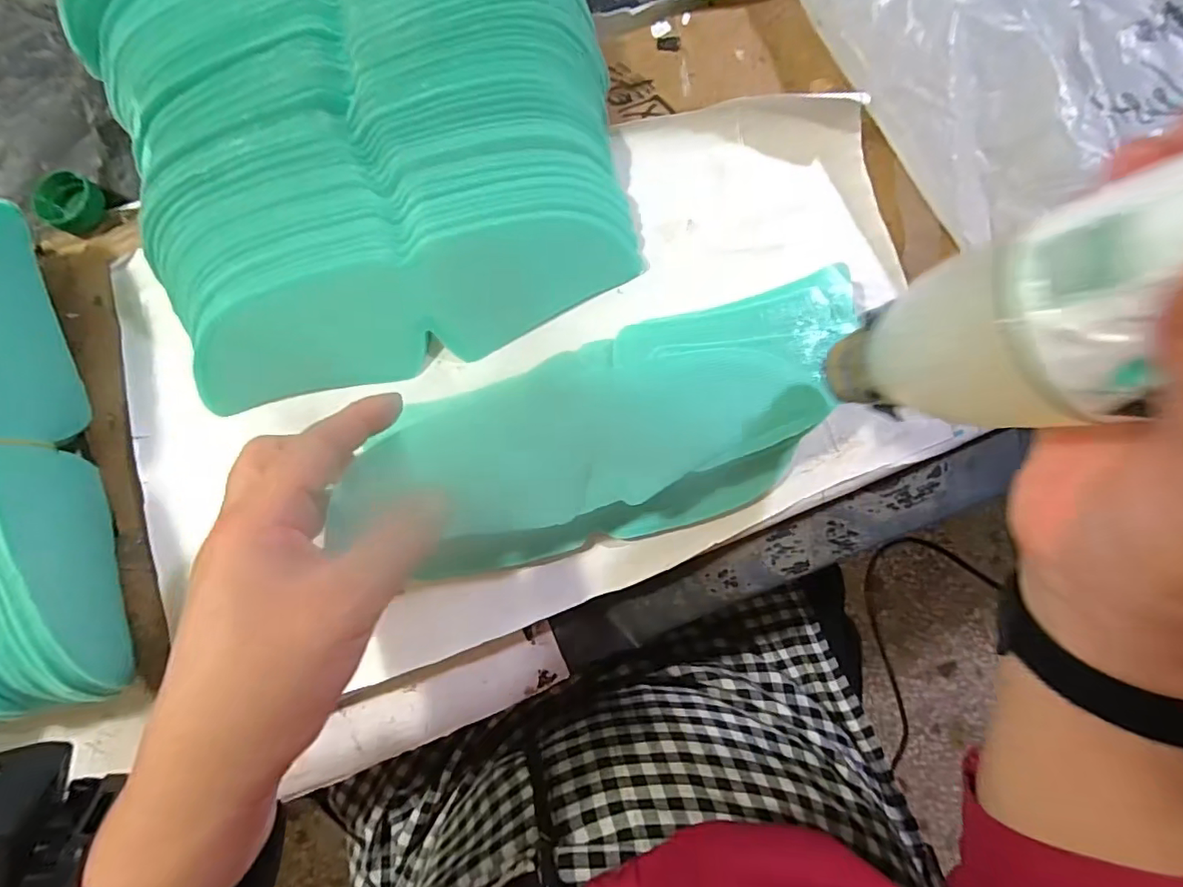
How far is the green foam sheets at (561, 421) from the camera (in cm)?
27.9
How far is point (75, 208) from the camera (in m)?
0.298
